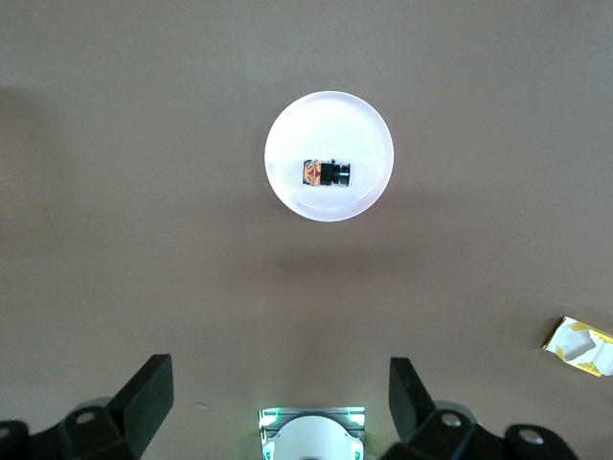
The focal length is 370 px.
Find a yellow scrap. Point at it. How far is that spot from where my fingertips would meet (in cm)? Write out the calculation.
Where the fingertips would meet: pixel (284, 366), depth ≈ 16.4 cm
Yellow scrap: pixel (578, 344), depth ≈ 60.9 cm
Ahead = object depth − fingertip depth = 60.9 − 16.4 = 44.5 cm
Right of the fingertips ≈ 45.9 cm
Down from the fingertips ≈ 12.8 cm
Total distance = √(ahead² + right² + down²) = √(44.5² + 45.9² + 12.8²) = 65.2 cm
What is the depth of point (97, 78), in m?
0.523
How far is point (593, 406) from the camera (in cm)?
65.8
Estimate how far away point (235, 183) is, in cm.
56.0
